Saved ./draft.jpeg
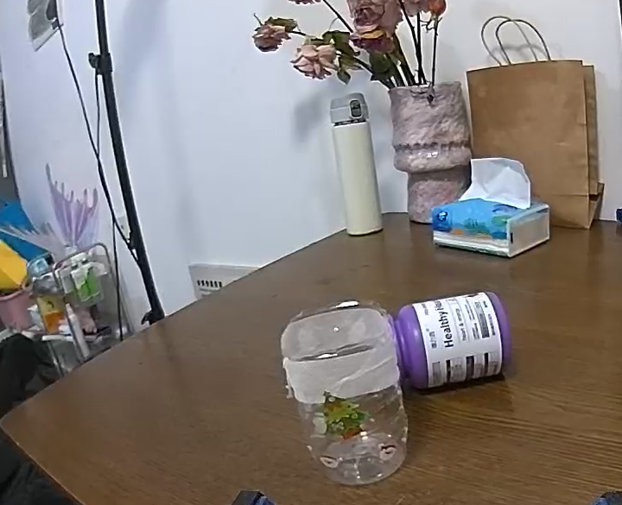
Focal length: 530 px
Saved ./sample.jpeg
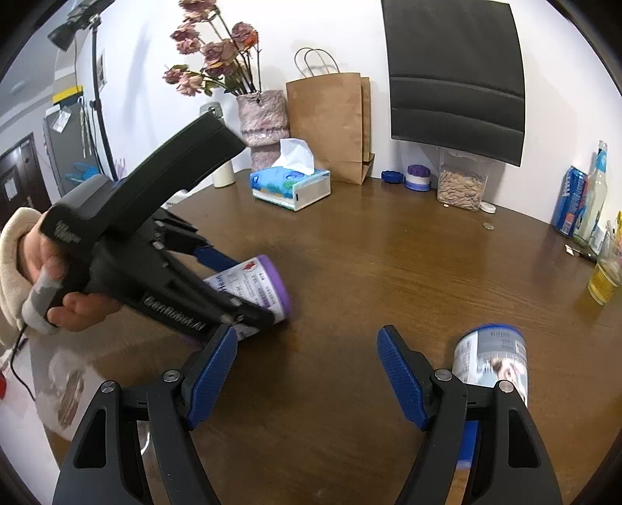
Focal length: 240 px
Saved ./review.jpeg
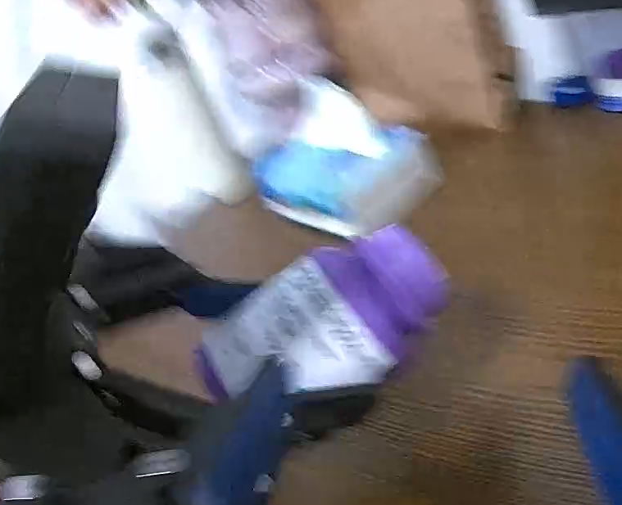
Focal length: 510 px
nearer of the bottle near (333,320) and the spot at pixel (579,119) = bottle near (333,320)
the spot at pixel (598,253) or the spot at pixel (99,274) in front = spot at pixel (99,274)
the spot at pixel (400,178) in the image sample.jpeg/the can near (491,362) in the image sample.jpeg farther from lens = spot at pixel (400,178) in the image sample.jpeg
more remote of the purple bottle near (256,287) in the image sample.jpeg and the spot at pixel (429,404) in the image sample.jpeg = purple bottle near (256,287) in the image sample.jpeg
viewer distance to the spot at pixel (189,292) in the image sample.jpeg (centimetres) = 11
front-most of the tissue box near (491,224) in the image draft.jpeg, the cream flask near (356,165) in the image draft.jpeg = tissue box
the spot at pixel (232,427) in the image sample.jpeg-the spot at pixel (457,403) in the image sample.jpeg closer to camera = spot at pixel (457,403) in the image sample.jpeg
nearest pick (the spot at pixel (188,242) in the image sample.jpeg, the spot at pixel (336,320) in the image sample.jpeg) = spot at pixel (188,242) in the image sample.jpeg
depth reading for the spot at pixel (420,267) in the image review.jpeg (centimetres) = 19
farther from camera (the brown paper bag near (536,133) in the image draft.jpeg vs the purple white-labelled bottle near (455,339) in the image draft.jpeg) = brown paper bag
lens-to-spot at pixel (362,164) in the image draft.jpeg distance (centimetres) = 86
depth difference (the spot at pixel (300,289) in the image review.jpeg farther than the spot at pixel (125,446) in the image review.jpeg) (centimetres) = 6
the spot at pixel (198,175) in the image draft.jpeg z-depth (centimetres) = 145
